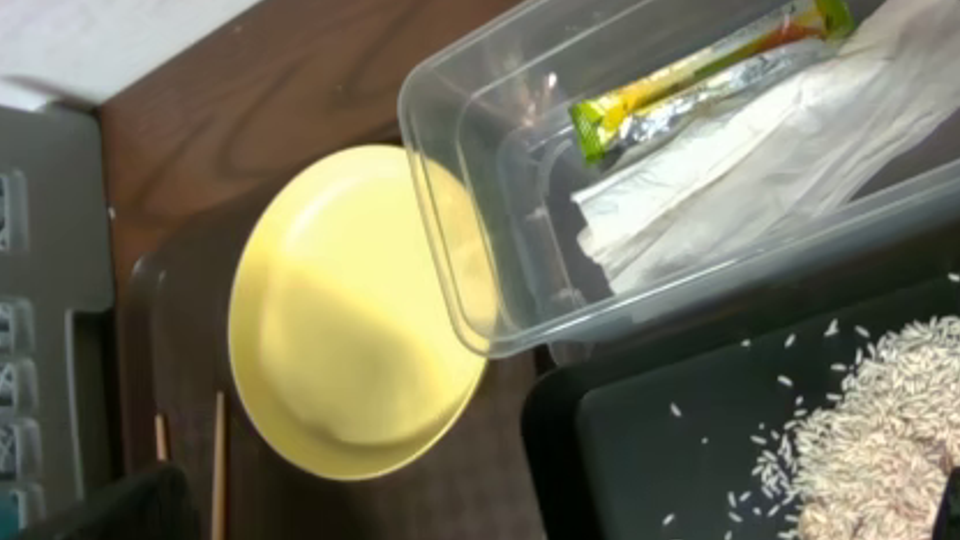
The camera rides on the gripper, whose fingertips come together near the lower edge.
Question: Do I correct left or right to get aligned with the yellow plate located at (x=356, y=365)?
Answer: Left

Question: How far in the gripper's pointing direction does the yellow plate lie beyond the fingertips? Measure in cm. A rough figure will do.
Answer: 29 cm

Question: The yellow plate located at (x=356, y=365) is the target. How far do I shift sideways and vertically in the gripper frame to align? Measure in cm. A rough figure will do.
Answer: Left by 12 cm, down by 16 cm

